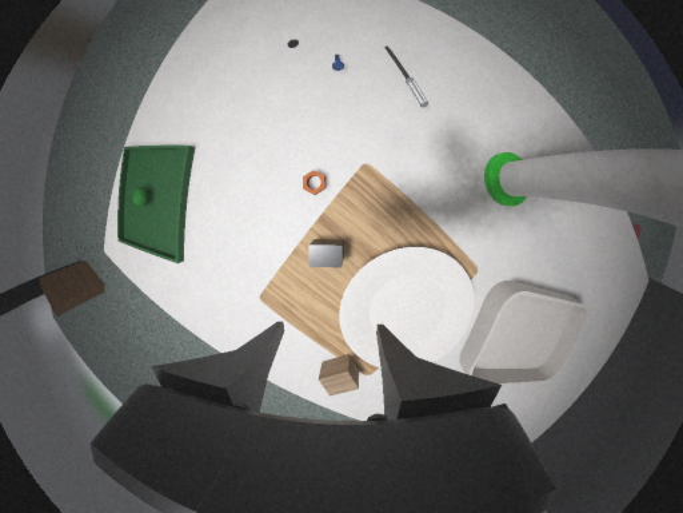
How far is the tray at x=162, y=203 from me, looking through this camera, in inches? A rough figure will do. Roughly 14 in
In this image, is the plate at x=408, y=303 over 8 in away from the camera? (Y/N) Y
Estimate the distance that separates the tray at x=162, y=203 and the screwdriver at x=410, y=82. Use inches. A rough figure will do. Roughly 19 in
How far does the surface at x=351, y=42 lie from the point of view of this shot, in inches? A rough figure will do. Roughly 11 in
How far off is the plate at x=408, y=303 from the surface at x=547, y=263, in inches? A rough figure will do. Roughly 12 in
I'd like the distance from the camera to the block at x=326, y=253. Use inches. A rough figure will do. Roughly 13 in
